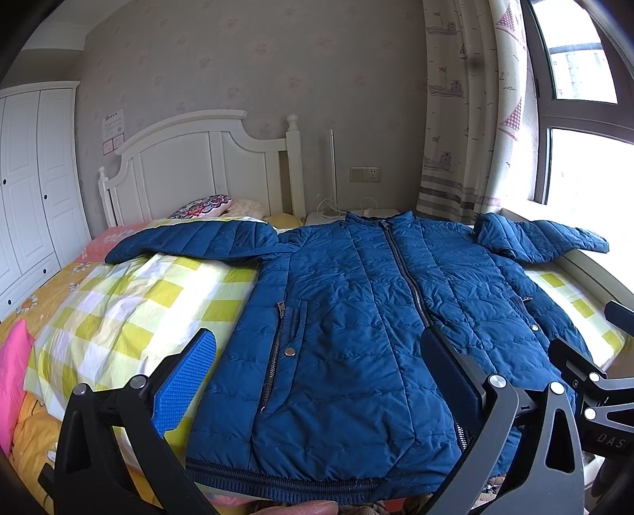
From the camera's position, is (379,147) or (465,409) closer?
(465,409)

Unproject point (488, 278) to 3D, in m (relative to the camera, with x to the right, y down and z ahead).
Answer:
(0.309, 0.028, 0.367)

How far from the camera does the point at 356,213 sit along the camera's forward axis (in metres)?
1.213

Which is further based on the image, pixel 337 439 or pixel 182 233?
pixel 182 233

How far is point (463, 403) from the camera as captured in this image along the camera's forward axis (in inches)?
2.49

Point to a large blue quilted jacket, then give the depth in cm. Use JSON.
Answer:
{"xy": [357, 317], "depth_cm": 30.6}

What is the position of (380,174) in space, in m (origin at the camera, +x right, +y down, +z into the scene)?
(0.358, -0.503, 1.296)

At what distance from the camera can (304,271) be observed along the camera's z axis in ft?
1.447

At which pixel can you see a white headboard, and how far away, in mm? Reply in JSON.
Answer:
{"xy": [198, 170], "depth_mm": 1249}

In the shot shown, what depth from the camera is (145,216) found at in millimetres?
1367

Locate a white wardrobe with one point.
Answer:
[28, 190]

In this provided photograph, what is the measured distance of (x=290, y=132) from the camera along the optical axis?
1.150m

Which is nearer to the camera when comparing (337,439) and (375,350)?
(337,439)

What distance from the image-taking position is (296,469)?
14.1 centimetres

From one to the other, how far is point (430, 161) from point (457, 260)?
2.600 ft

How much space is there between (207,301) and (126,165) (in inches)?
61.60

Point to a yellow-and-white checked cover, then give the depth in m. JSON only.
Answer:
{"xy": [131, 301], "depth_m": 0.320}

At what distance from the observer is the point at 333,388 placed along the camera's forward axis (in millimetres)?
214

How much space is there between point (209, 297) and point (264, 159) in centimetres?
104.6

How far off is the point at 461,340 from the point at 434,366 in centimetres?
20.3

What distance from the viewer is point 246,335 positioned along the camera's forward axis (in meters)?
0.300
